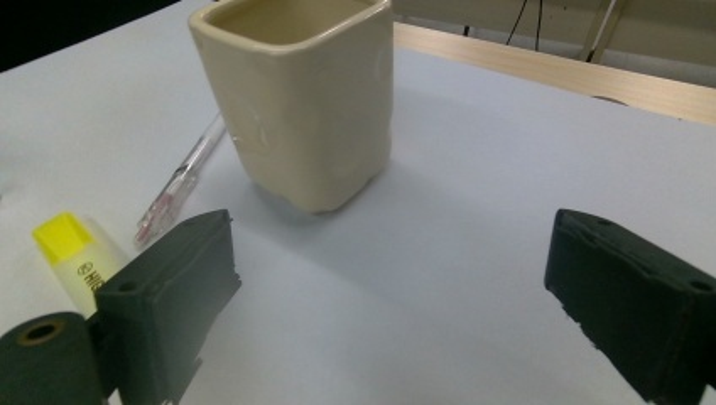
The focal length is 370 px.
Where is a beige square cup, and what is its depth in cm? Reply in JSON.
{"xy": [296, 54], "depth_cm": 14.5}
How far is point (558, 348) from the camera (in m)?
0.16
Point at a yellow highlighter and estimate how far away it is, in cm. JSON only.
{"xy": [83, 262], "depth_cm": 19.6}
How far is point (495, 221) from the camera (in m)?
0.21
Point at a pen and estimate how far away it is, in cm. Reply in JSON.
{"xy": [159, 215], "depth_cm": 22.5}
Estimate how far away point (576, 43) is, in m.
1.24
